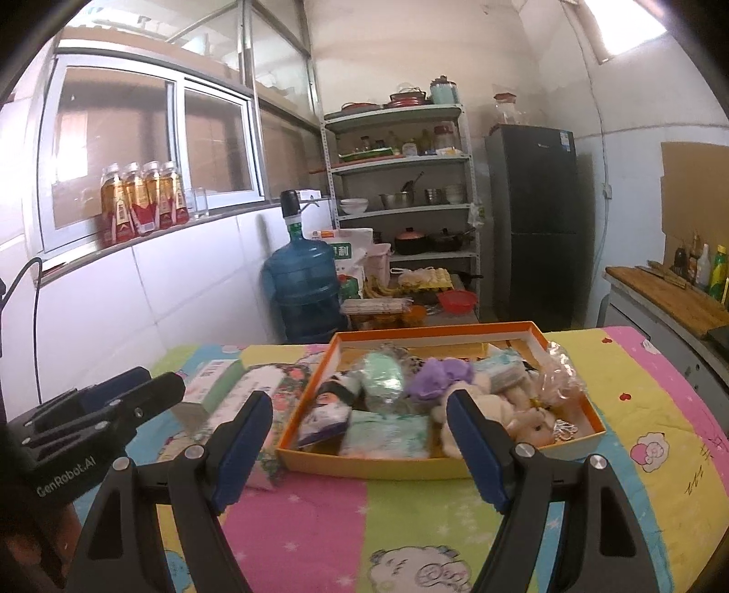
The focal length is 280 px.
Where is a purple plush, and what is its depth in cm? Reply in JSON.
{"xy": [440, 377], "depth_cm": 22.4}
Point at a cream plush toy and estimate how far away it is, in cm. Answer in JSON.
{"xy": [506, 413], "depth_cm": 18.6}
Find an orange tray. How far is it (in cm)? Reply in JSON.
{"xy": [570, 449], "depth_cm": 16.8}
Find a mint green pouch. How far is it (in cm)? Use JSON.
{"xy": [385, 379], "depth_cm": 26.0}
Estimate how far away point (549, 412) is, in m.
0.196
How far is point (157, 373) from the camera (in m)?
0.450
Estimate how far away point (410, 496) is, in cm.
19.5
